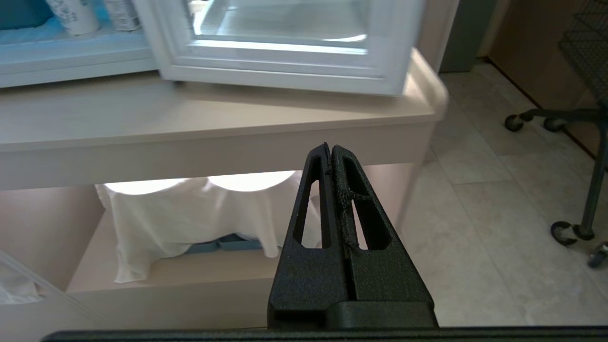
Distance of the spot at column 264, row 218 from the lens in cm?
68.7 cm.
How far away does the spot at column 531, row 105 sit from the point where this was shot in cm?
180.3 cm.
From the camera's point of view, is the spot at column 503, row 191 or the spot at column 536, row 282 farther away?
The spot at column 503, row 191.
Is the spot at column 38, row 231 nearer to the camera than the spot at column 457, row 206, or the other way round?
The spot at column 38, row 231.
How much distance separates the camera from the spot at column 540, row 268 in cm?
116.9 cm.
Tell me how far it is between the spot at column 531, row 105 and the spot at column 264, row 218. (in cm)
186.8 cm.
